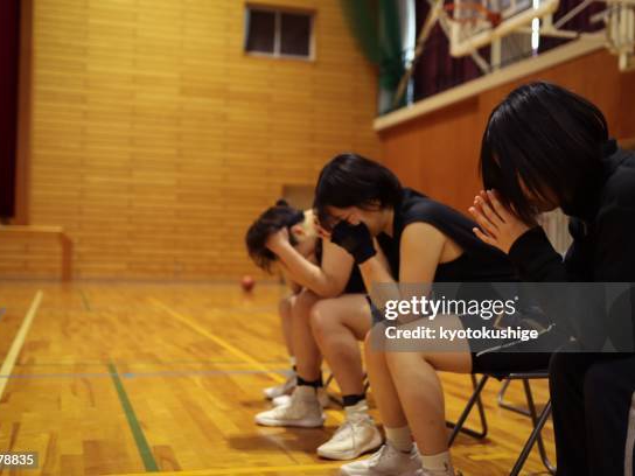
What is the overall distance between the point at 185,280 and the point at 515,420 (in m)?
8.58

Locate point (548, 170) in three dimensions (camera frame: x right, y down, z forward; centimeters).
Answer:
(40, -12, 131)

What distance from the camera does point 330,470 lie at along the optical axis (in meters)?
2.17

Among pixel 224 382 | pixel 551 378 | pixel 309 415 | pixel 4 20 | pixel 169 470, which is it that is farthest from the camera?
pixel 4 20

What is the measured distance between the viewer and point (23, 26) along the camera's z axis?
1040 cm

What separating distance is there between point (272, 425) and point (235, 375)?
3.51 feet

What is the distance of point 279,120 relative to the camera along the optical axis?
1153 cm

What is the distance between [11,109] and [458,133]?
6.21 metres

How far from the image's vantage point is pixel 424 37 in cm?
1037

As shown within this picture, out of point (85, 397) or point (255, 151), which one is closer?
point (85, 397)

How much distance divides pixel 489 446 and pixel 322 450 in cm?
60

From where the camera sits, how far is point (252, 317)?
648cm

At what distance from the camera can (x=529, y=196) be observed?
136 cm

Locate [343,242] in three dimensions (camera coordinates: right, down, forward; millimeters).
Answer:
(72, 11, 2058)

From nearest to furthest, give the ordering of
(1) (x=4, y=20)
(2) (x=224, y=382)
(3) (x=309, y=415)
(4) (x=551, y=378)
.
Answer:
1. (4) (x=551, y=378)
2. (3) (x=309, y=415)
3. (2) (x=224, y=382)
4. (1) (x=4, y=20)

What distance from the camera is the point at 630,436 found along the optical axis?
1204 millimetres

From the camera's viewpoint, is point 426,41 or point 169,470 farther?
point 426,41

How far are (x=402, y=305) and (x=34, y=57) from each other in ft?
32.1

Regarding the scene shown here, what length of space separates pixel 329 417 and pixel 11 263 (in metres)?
8.69

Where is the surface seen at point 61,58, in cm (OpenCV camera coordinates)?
(-363, -254, 1053)

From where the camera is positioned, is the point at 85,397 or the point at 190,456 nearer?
the point at 190,456

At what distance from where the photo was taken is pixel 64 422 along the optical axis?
2.64 metres

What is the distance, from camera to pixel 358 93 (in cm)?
1192
